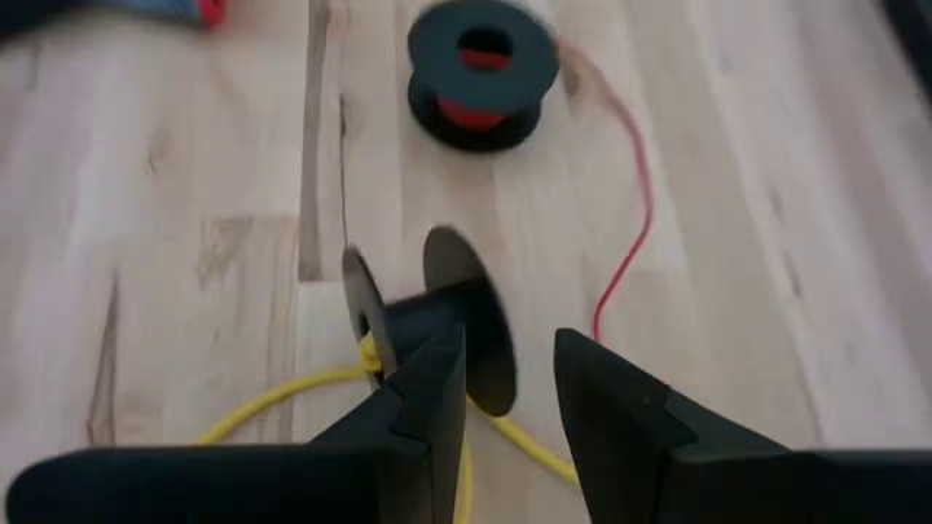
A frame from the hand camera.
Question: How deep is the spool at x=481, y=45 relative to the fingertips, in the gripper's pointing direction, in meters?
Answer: ~0.137 m

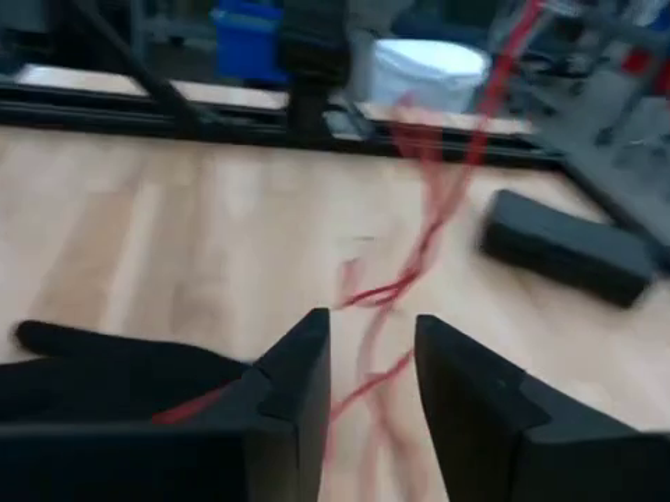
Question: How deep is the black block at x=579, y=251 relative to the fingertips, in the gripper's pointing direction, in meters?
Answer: ~0.290 m

